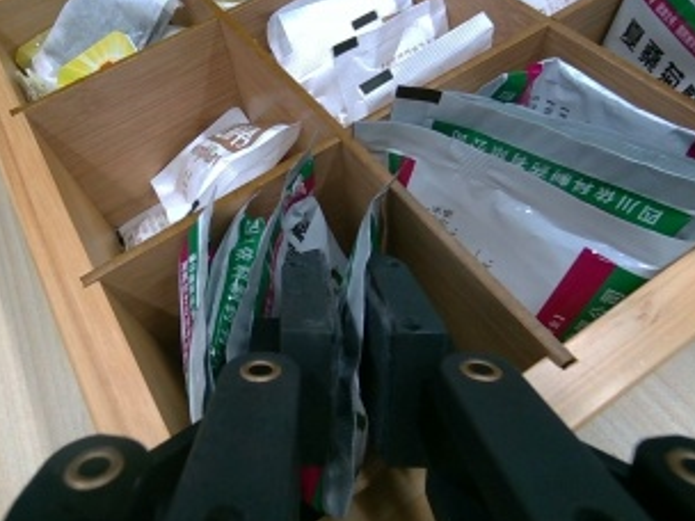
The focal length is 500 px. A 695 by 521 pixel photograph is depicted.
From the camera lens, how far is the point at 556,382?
0.09 metres

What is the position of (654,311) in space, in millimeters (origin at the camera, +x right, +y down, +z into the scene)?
(57, 10, 99)

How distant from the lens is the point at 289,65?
0.545ft

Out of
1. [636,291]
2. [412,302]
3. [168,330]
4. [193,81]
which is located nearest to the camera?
[412,302]

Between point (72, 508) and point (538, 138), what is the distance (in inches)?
4.44

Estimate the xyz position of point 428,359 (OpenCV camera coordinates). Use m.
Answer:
(0.012, 0.014, 0.074)

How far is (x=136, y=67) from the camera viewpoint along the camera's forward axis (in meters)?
0.15

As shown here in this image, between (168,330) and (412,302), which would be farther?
(168,330)

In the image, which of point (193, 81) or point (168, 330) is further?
point (193, 81)

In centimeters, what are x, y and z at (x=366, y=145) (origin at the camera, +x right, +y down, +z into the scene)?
(0.5, -3.0, 12.8)

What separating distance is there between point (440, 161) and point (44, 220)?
99 millimetres

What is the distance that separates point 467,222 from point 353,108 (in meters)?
0.04

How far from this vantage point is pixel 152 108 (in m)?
0.16

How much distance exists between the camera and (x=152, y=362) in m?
0.11

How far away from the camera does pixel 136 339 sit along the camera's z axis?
0.11 metres

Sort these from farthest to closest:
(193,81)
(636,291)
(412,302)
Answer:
1. (193,81)
2. (636,291)
3. (412,302)

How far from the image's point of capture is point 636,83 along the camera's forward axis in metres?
0.13

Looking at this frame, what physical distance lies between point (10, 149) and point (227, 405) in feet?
0.38

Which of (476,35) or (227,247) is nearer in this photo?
(227,247)

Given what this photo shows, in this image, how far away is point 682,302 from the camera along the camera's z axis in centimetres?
10.0

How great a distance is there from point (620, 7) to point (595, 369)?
117mm

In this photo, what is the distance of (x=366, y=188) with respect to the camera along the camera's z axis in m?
0.12
